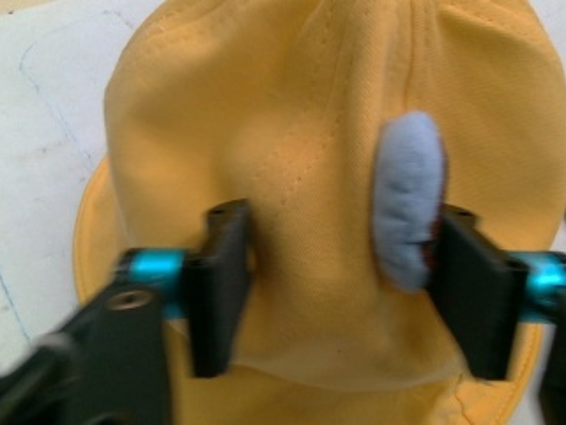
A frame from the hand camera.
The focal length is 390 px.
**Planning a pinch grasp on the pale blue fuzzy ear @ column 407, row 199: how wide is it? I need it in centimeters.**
About 1.4cm across.

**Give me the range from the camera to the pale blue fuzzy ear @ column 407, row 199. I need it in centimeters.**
I'd say 8.0cm.

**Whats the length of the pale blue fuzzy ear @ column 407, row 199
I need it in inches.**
I make the pale blue fuzzy ear @ column 407, row 199 about 1.5in.

